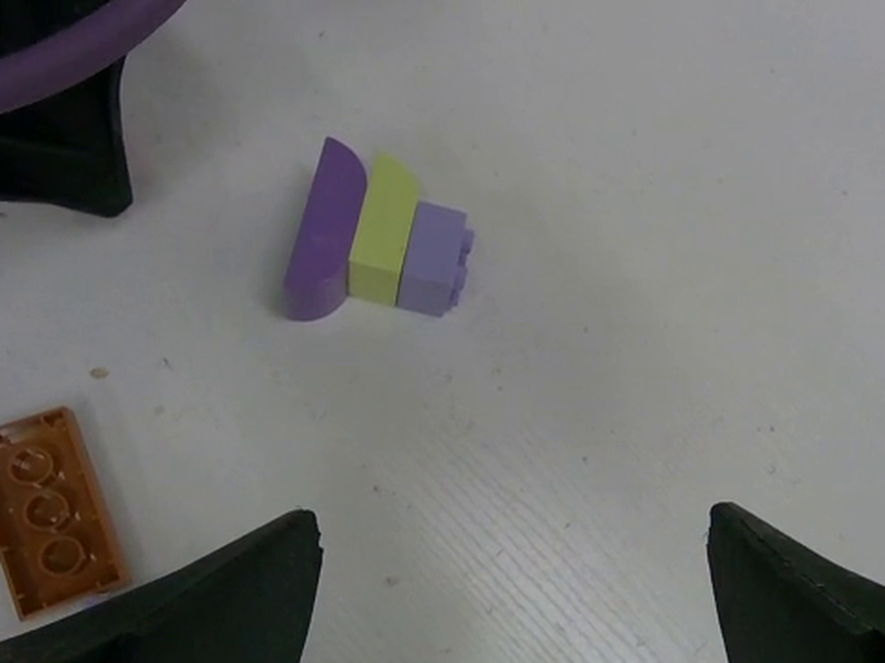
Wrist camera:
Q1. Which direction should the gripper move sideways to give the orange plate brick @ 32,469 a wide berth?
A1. right

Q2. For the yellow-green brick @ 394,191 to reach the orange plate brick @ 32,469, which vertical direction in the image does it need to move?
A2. down

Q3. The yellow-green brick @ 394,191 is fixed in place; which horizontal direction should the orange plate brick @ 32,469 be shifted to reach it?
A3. right

